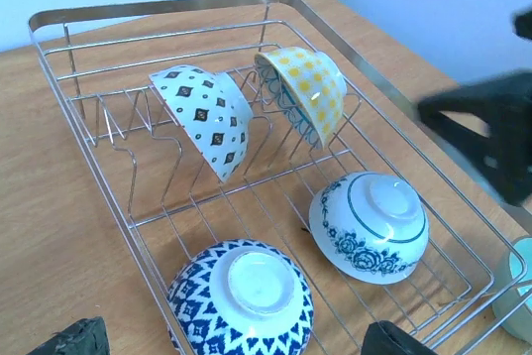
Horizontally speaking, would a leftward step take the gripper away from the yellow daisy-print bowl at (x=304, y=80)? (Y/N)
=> Y
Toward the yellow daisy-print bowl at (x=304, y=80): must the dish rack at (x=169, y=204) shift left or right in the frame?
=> right
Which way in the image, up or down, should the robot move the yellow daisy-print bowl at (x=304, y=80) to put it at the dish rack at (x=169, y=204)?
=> down
